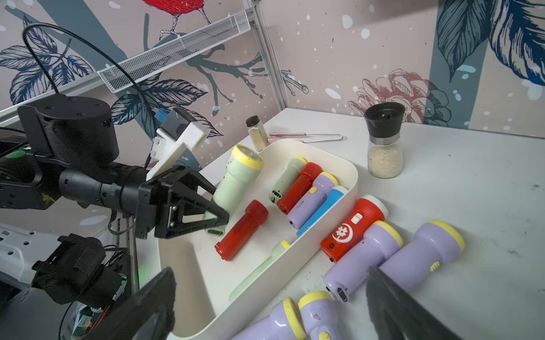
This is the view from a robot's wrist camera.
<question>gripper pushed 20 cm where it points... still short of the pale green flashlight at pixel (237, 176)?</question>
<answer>no</answer>
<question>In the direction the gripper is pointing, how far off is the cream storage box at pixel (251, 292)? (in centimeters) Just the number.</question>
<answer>10.0</answer>
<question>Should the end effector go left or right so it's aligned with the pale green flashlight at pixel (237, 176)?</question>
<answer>left</answer>
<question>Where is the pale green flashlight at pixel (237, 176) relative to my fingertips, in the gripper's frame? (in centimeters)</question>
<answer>4.5 left / 3.2 down / 15.3 forward</answer>
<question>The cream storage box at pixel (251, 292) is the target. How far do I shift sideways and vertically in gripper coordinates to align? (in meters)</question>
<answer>0.028 left / 0.170 down</answer>
